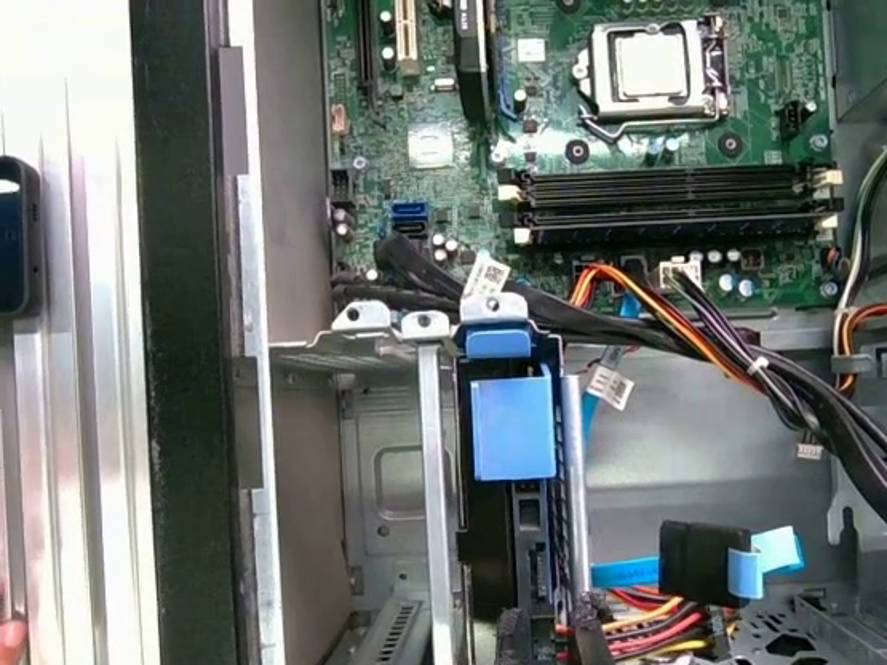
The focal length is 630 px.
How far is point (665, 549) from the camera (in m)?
0.12
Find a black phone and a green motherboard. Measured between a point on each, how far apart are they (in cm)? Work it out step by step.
Black phone: at (19, 179), depth ≈ 30.8 cm
Green motherboard: at (403, 136), depth ≈ 30.6 cm
Difference across the image ≈ 19.1 cm
Depth difference = 30.8 − 30.6 = 0.2 cm
Distance = √(difference across the image² + depth difference²) = √(19.1² + 0.2²) = 19.1 cm
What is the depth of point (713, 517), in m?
0.32
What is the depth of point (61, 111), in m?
0.32
